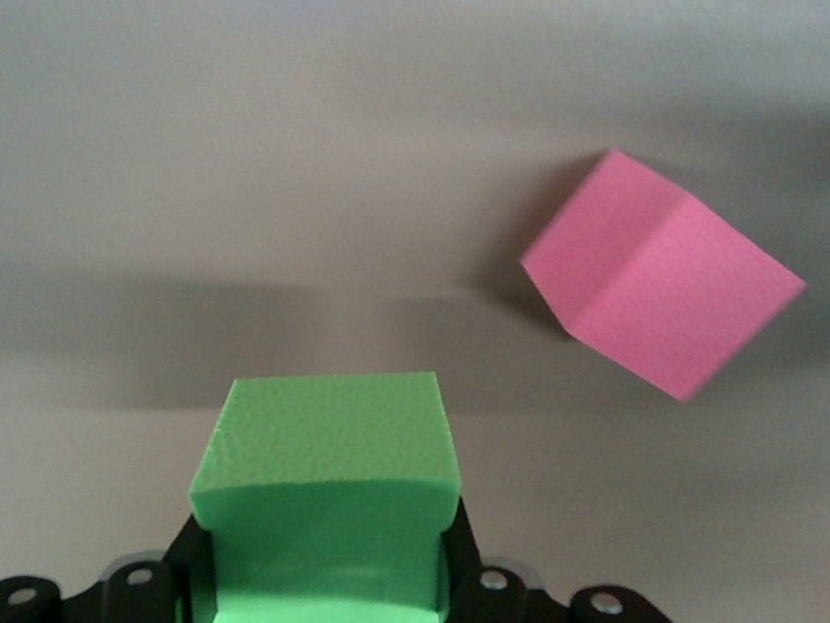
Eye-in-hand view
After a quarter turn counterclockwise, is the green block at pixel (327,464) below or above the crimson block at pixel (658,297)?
below
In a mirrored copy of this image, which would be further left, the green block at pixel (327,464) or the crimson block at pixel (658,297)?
the crimson block
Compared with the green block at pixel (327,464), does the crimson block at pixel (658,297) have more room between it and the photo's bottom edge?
yes
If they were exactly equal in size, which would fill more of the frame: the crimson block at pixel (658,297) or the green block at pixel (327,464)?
the green block
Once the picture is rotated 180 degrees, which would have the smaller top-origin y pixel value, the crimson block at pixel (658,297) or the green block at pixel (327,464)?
the green block
